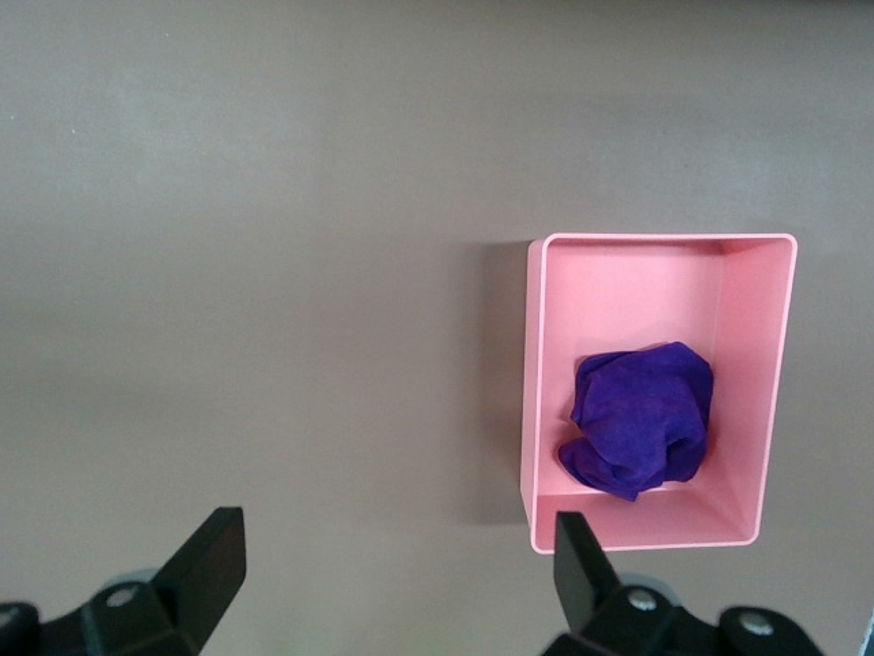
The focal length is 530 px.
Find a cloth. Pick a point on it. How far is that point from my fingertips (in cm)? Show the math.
Where the fingertips would meet: pixel (405, 522), depth ≈ 16.4 cm
Cloth: pixel (642, 402), depth ≈ 57.2 cm
Forward = object depth - fingertip depth = 57.2 - 16.4 = 40.8 cm
Right of the fingertips ≈ 23.0 cm
Down from the fingertips ≈ 1.9 cm
Straight-line distance = sqrt(forward^2 + right^2 + down^2) = sqrt(40.8^2 + 23.0^2 + 1.9^2) = 46.9 cm
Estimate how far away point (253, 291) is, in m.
0.565
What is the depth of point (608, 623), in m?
0.098
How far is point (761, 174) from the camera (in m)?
0.573
